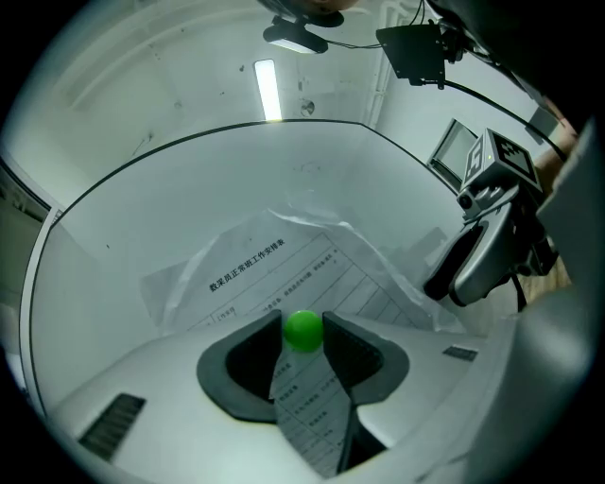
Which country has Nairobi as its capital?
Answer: Kenya
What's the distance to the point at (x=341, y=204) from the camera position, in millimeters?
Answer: 179
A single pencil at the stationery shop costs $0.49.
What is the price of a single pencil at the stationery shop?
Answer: $0.49
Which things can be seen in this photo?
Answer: There are gripper jaws, a green ball-like object, printed paper, a white board-like surface, a ceiling light and another gripper device with a black-and-white marker.
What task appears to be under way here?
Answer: A gripper seems to be handling a small round object in front of a sheet of printed paper.
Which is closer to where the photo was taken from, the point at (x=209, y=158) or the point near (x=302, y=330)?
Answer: point near (x=302, y=330)
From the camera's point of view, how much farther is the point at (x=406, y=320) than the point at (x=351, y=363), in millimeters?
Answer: 43
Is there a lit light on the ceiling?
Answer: Yes, a long bright light is on overhead.
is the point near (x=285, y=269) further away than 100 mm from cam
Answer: yes
